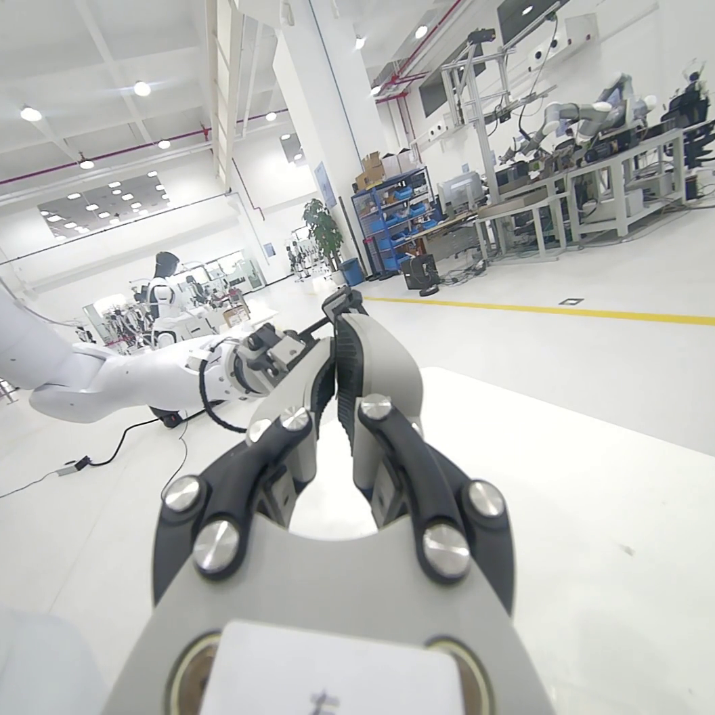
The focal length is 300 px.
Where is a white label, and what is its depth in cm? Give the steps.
Position in the image: (267, 669)
Edges: (212, 667), (456, 667)
Apparent size = 456 − 212 = 244 px
Physical size ≈ 3.6 cm
Depth = focal length × physical size / apparent size = 300 × 3.6 / 244 = 4.4 cm
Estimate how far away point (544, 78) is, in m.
4.404
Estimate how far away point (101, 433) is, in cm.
318.9
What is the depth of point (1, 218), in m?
5.820
